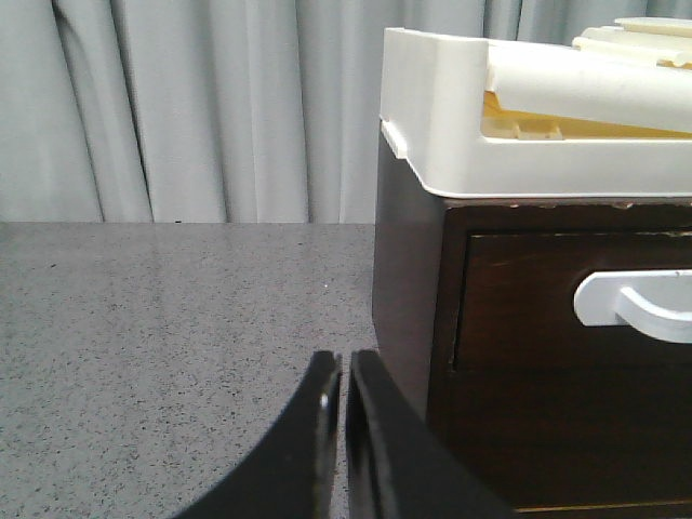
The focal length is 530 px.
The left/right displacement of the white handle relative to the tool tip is thirteen centimetres to the right.
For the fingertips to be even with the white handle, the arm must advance fourteen centimetres.
